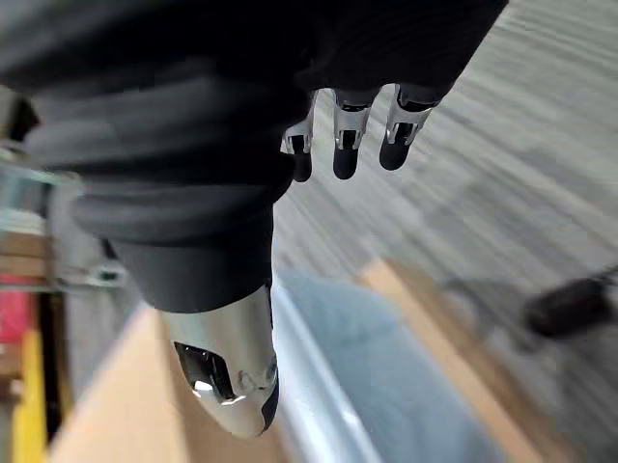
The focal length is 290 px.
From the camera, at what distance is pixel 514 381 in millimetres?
491

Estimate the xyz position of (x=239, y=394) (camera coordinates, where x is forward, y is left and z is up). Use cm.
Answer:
(8.0, 1.7, -4.1)

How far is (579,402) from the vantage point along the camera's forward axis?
0.439m

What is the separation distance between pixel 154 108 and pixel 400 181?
68.6cm

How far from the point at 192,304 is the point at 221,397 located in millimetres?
34

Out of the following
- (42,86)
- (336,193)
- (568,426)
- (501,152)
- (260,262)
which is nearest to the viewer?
(42,86)

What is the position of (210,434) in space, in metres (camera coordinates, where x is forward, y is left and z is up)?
(0.148, 0.047, -0.096)

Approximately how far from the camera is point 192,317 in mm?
63

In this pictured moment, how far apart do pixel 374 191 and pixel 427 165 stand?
0.128 m

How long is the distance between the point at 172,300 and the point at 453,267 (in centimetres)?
60.8

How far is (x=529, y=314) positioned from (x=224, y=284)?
59.6 centimetres

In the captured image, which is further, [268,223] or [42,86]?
[268,223]

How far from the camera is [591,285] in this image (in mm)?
447

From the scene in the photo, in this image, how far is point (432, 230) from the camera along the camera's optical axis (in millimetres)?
612

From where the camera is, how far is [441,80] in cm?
7.6

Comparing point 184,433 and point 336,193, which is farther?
point 336,193

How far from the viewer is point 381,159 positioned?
179mm

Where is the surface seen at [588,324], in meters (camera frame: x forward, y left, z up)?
(0.448, -0.441, -0.125)

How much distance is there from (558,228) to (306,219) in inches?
21.08

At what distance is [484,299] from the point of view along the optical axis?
1.756 ft

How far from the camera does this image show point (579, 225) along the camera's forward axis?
18.70 inches

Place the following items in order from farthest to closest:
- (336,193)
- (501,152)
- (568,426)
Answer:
(336,193)
(501,152)
(568,426)

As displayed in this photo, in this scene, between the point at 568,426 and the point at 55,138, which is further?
the point at 568,426
